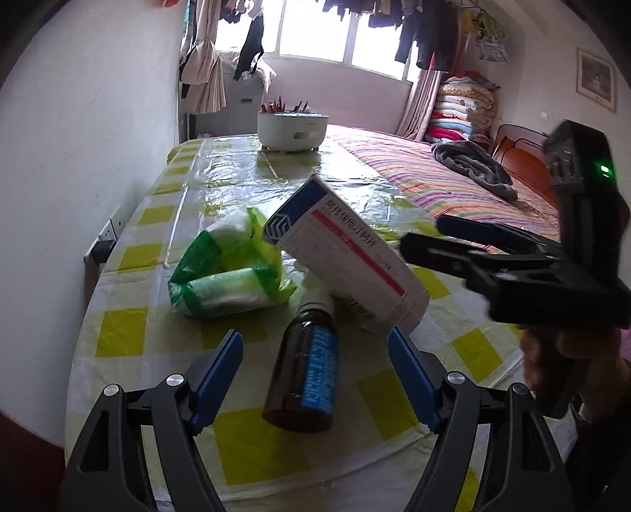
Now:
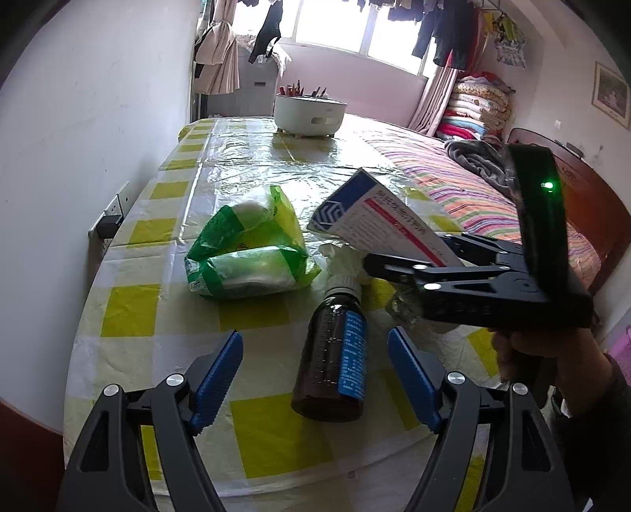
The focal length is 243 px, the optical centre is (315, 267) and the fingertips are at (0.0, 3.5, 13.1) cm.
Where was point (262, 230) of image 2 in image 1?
[239, 253]
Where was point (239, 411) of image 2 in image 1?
[219, 423]
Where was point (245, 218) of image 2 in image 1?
[222, 242]
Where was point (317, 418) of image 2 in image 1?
[291, 430]
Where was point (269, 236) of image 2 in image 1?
[246, 258]
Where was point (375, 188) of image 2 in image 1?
[324, 199]
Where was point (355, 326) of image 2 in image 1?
[322, 341]
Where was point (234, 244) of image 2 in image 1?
[213, 267]
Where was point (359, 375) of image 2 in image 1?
[325, 388]
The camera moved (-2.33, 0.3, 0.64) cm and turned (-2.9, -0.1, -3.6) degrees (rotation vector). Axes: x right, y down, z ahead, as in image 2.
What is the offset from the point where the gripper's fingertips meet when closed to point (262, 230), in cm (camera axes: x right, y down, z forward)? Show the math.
Same point in image 1: (239, 253)
Lens distortion: small
Corrected for the turn = (239, 253) rotated by (2.9, 0.1, 3.6) degrees = (241, 236)
Shift in x = 241 − 262 = -21 px
Pixels from centre = 241 − 315 = -74 px
Depth = (focal length × move right − pixels from centre × move ahead) ÷ shift = (243 × (-2.33) − (-74) × 0.64) ÷ (-21) = (-566.19 − (-47.36)) ÷ (-21) = -518.83 ÷ (-21) = 24.7 cm
Right of the camera ≈ -5.6 cm
Down from the camera ≈ -3.8 cm
Offset = (right, down, depth) − fingertips = (-5.6, -3.8, 24.7) − (0.0, 3.5, 13.1) = (-5.6, -7.3, 11.6) cm
Between the fingers? no
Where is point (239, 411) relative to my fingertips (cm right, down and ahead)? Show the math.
Same point in image 1: (219, 423)
Lens distortion: too large to triangulate
Depth ≈ 13.1 cm
Right of the camera ≈ -4.9 cm
Down from the camera ≈ 9.3 cm
Offset = (right, down, depth) − fingertips = (-4.9, 9.3, 13.1) − (0.0, 3.5, 13.1) = (-4.9, 5.8, 0.0) cm
Between the fingers? no
